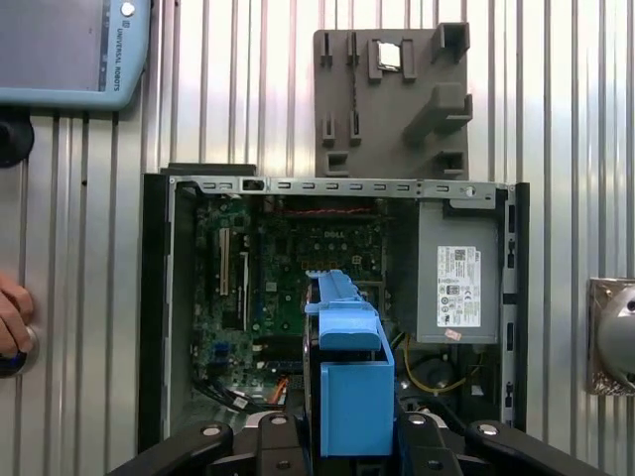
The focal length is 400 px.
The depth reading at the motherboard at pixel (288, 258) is 0.516 metres.
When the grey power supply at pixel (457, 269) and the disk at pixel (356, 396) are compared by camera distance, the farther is the grey power supply.
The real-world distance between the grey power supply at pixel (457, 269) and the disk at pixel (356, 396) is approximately 0.299 metres.
